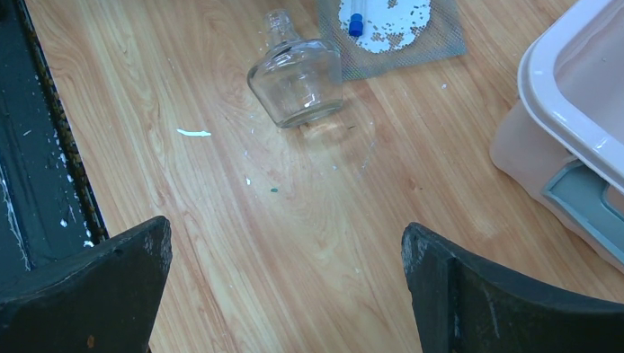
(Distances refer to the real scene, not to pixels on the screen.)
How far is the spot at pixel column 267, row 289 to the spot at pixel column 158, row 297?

About 7.6 inches

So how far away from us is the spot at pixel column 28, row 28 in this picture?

About 15.9 inches

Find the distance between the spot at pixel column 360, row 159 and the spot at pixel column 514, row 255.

About 5.7 inches

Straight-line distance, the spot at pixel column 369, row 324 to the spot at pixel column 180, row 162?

About 8.5 inches

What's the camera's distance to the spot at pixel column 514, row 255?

About 12.1 inches

